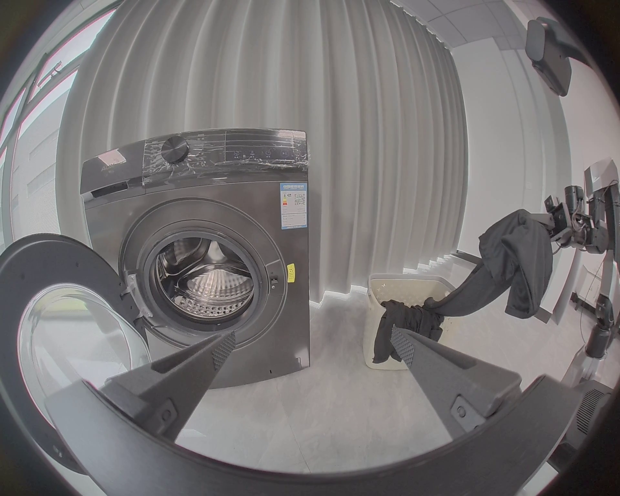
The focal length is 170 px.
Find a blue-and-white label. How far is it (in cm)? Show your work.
Location: (294, 193)
Endpoints: (293, 182), (293, 228)
Apparent size = 228 - 182 = 46 px
Physical size ~ 10.9 cm
Distance = focal length * physical size / apparent size = 170 * 10.9 / 46 = 40.3 cm
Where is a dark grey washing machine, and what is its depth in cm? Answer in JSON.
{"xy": [199, 217], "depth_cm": 32.8}
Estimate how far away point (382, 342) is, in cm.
44.4
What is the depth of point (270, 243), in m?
0.404
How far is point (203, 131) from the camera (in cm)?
27.2
